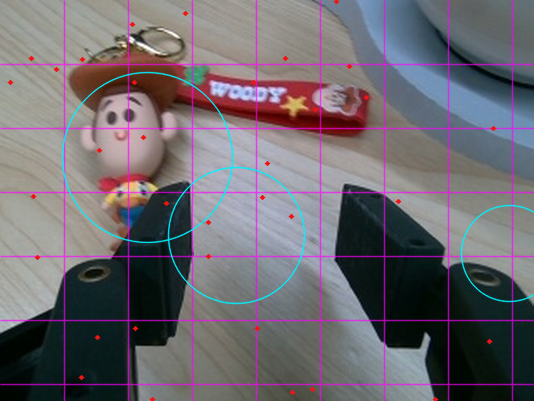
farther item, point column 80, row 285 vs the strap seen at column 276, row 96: strap seen at column 276, row 96
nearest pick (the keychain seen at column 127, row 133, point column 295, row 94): keychain seen at column 127, row 133
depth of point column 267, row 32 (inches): 7
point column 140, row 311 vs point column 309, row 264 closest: point column 140, row 311
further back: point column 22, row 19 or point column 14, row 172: point column 22, row 19
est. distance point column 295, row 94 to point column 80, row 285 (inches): 4
